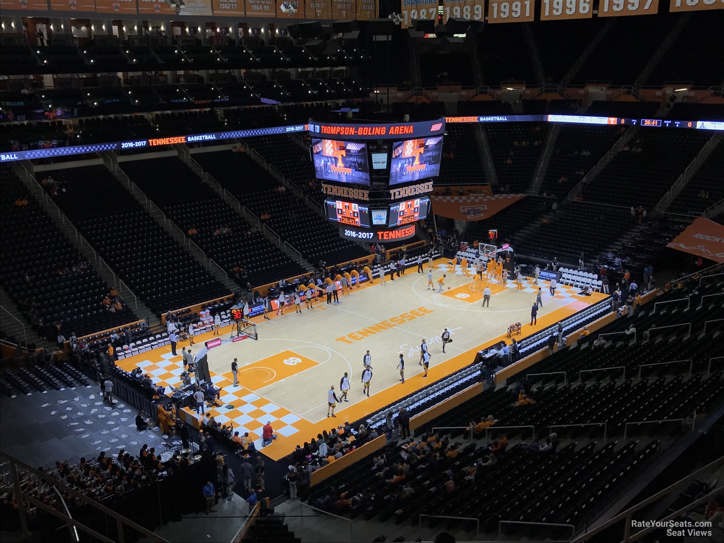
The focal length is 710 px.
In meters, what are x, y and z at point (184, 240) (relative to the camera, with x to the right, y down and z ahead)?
(-9.03, -1.56, 36.12)

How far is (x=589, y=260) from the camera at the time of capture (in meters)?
37.1

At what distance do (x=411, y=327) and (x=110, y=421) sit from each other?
1300 centimetres

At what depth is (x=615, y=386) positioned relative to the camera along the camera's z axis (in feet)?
65.4

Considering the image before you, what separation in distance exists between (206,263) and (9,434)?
15.8 m

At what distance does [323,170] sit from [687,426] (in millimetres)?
15082

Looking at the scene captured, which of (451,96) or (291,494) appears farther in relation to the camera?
(451,96)

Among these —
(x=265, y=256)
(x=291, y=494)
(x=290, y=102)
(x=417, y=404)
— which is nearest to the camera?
(x=291, y=494)

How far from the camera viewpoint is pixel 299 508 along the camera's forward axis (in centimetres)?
1691

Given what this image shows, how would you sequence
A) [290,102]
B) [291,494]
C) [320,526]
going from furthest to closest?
[290,102]
[291,494]
[320,526]

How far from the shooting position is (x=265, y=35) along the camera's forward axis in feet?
158

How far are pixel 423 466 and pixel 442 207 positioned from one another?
1088 inches

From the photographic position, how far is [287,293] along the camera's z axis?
112 feet

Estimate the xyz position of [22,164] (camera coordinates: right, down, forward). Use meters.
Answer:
(-17.77, -5.60, 37.06)

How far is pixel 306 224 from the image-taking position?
40.5 m

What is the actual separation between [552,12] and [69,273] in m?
24.5

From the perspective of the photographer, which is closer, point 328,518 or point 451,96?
point 328,518

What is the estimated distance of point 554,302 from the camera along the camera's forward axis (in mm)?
33125

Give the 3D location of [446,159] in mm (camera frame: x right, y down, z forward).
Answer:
(5614, -7450, 47125)

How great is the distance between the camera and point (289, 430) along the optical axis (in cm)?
2156

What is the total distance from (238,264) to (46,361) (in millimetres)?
11227

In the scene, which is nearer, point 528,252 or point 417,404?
point 417,404

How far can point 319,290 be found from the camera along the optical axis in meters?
34.6
